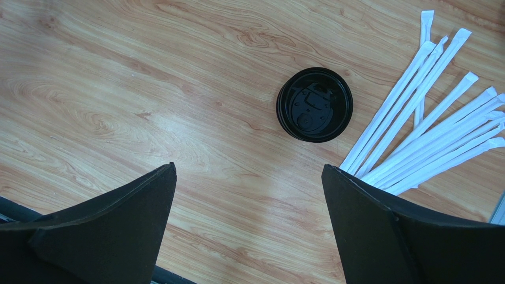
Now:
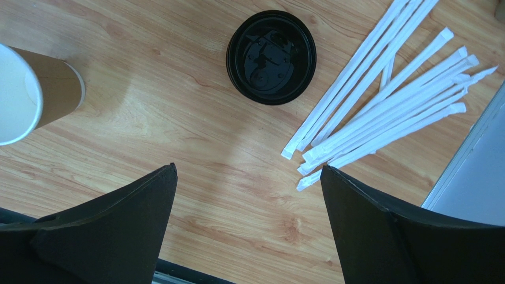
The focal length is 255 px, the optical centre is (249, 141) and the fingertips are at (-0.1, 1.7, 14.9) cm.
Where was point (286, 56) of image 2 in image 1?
[326, 102]
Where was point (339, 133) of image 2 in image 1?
[379, 168]
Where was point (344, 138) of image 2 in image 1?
[384, 173]
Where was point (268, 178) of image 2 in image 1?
[315, 211]
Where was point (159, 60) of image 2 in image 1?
[221, 110]
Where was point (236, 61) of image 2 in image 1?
[285, 107]
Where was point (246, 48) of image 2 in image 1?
[293, 97]
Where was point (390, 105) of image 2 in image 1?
[427, 141]
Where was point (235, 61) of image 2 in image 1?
[285, 107]
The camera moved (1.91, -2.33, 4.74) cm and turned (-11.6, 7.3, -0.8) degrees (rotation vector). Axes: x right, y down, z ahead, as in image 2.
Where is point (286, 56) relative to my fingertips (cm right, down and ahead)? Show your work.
In image 1: (326, 102)
Lens distortion: small
Without the rotation = (326, 102) rotated by (11.6, -7.3, 0.8) degrees = (296, 50)
Shift in x = 296 - 286 = 10 px
Pixels from centre = 296 - 249 = 47 px
Depth = (focal length * move right - pixels from centre * move ahead) / shift = (255 * 1.91 - 47 * 4.74) / 10 = (487.05 - 222.78) / 10 = 264.27 / 10 = 26.4 cm
Right of the camera = (x - centre x) * depth / focal length = (286 - 249) * 26.4 / 255 = 3.8 cm
Down from the camera = (y - centre y) * depth / focal length = (56 - 141) * 26.4 / 255 = -8.8 cm
Offset = (right, down, depth) - fingertips = (3.8, -8.8, 26.4) - (-0.1, 1.7, 14.9) = (3.9, -10.5, 11.5) cm
Is that point where the fingertips would close? no
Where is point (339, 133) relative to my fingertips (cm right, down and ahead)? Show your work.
In image 1: (379, 168)
Lens distortion: small
Without the rotation = (379, 168) rotated by (11.6, -7.3, 0.8) degrees = (340, 118)
Shift in y = 118 - 133 = -15 px
Pixels from centre = 118 - 141 = -23 px
Depth = (focal length * move down - pixels from centre * move ahead) / shift = (255 * (-2.33) - (-23) * 4.74) / (-15) = (-594.15 - (-109.02)) / (-15) = -485.13 / (-15) = 32.3 cm
Right of the camera ~ 11.5 cm
Down from the camera ~ -0.9 cm
Offset = (right, down, depth) - fingertips = (11.5, -0.9, 32.3) - (-0.1, 1.7, 14.9) = (11.6, -2.6, 17.4) cm
Is that point where the fingertips would close? no
